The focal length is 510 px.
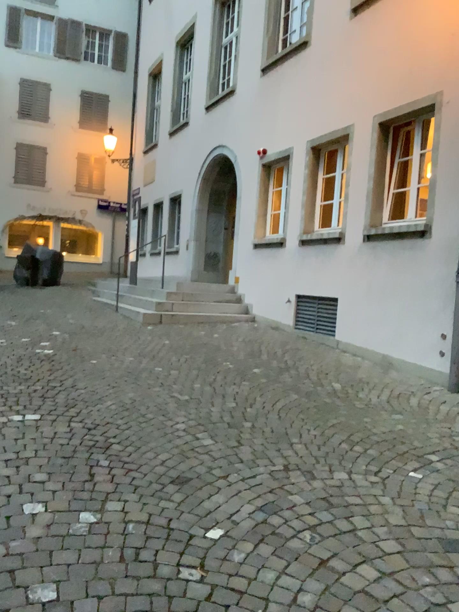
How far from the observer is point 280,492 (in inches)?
110

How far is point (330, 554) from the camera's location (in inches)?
89.4

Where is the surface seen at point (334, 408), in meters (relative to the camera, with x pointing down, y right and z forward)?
(0.92, 0.90, 4.30)

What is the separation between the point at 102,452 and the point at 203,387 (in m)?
1.61

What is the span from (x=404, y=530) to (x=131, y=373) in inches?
119

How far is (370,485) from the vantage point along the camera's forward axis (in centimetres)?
295

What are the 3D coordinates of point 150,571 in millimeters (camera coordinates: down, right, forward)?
(1097, -314, 2053)

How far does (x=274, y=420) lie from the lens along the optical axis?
3.93 metres

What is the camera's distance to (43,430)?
337cm

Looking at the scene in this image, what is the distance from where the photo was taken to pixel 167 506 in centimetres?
256

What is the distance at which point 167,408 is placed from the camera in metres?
4.03

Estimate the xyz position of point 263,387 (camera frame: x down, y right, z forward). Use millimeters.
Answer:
(821, 321, 4754)

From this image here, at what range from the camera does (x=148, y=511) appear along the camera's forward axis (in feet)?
8.19

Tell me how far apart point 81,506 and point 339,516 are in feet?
4.23

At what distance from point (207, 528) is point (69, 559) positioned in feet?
2.10

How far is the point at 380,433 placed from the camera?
3.81 meters

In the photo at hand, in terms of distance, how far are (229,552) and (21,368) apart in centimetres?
319
